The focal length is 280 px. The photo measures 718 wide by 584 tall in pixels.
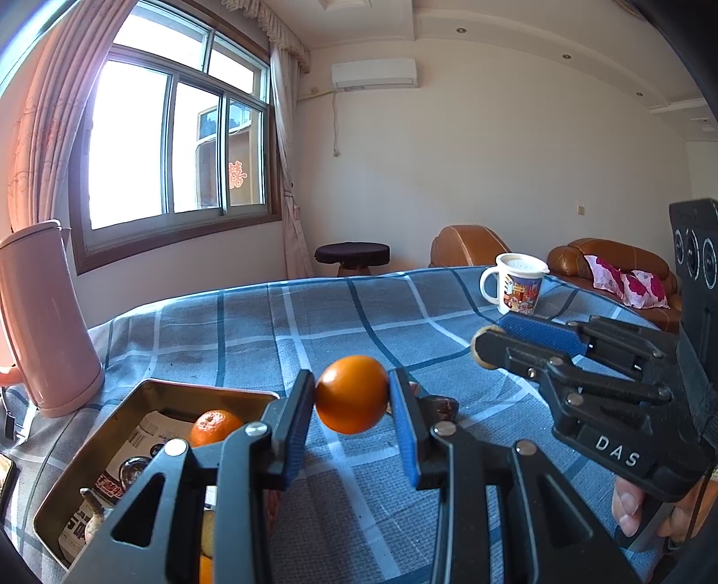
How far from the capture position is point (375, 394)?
11.3 cm

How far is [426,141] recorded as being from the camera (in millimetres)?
2098

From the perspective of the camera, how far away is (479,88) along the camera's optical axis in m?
1.764

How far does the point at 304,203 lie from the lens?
8.255 ft

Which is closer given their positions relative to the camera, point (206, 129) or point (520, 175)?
point (206, 129)

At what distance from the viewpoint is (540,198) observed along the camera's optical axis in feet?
6.649

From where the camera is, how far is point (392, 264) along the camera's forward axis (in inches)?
101.55

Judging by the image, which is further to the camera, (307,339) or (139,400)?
(307,339)

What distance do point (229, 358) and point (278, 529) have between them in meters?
0.235

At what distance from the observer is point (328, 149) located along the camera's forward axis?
2.294m

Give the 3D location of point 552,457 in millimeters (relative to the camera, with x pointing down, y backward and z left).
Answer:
(126, -158, -169)

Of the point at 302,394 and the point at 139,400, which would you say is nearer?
the point at 302,394

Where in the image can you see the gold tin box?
(156,395)

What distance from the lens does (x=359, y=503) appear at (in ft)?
0.498

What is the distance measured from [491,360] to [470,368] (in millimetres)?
184

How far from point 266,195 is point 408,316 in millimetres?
2106

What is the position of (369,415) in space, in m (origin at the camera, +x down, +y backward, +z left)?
(0.047, -0.112, -0.008)

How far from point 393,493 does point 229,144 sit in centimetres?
204.8

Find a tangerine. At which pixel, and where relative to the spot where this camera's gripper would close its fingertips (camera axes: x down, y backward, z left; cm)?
[214, 425], offset (5.4, -4.3, 10.2)
